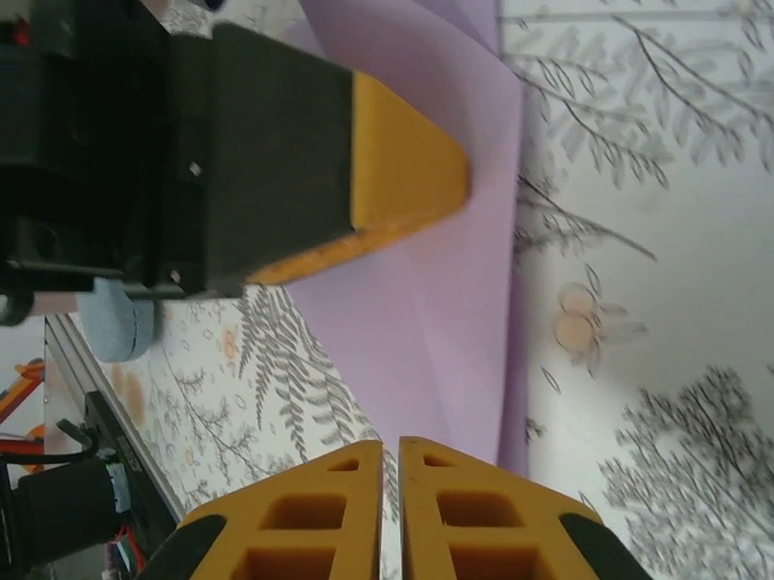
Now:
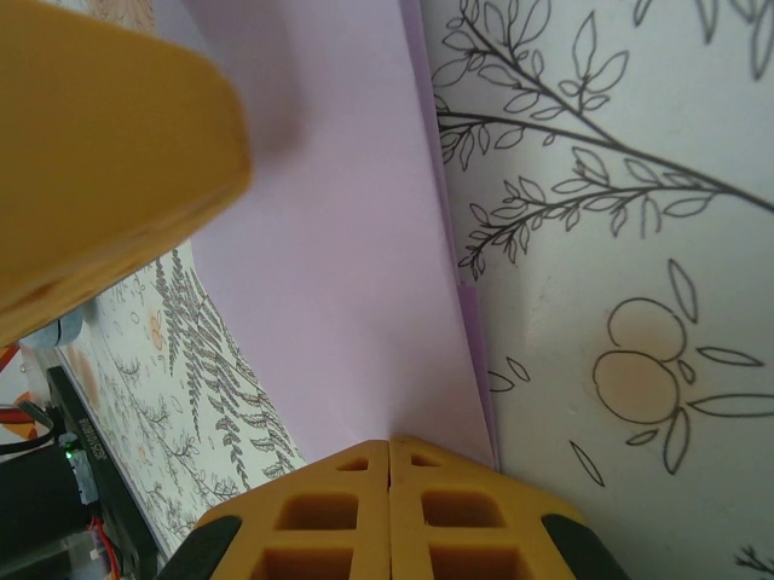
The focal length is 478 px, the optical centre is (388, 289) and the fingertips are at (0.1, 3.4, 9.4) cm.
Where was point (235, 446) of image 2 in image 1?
[297, 426]
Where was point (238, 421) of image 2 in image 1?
[303, 403]
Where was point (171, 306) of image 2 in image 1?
[250, 320]
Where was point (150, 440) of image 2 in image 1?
[202, 441]
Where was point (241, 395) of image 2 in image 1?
[309, 382]
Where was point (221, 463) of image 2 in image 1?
[280, 444]
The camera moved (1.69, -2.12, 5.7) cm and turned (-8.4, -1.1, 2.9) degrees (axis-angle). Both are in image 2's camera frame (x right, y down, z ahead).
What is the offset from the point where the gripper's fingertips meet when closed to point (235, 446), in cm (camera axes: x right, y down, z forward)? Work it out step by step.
In image 1: (297, 426)
Lens distortion: small
Corrected for the turn = (297, 426) rotated by (8.4, 1.1, -2.9) degrees = (314, 356)
Parallax in y = 356 - 446 = -90 px
Pixels from centre = 356 - 289 = 67 px
Depth = (focal length * move down - pixels from centre * move ahead) / parallax = (478 * (-2.12) - 67 * 5.7) / (-90) = (-1013.36 - 381.9) / (-90) = -1395.26 / (-90) = 15.5 cm
Right of the camera = (x - centre x) * depth / focal length = (235 - 388) * 15.5 / 478 = -5.0 cm
Down from the camera = (y - centre y) * depth / focal length = (446 - 289) * 15.5 / 478 = 5.1 cm
Offset = (right, down, depth) - fingertips = (-5.0, 5.1, 15.5) - (0.1, 3.4, 9.4) = (-5.1, 1.7, 6.1) cm
Between the fingers? no
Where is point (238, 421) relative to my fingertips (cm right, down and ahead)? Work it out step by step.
In image 1: (303, 403)
Lens distortion: small
Corrected for the turn = (303, 403) rotated by (8.4, 1.1, -2.9) degrees = (318, 335)
Parallax in y = 335 - 421 = -86 px
Pixels from centre = 335 - 289 = 46 px
Depth = (focal length * move down - pixels from centre * move ahead) / parallax = (478 * (-2.12) - 46 * 5.7) / (-86) = (-1013.36 - 262.2) / (-86) = -1275.56 / (-86) = 14.8 cm
Right of the camera = (x - centre x) * depth / focal length = (238 - 388) * 14.8 / 478 = -4.6 cm
Down from the camera = (y - centre y) * depth / focal length = (421 - 289) * 14.8 / 478 = 4.1 cm
Offset = (right, down, depth) - fingertips = (-4.6, 4.1, 14.8) - (0.1, 3.4, 9.4) = (-4.7, 0.7, 5.4) cm
Between the fingers? no
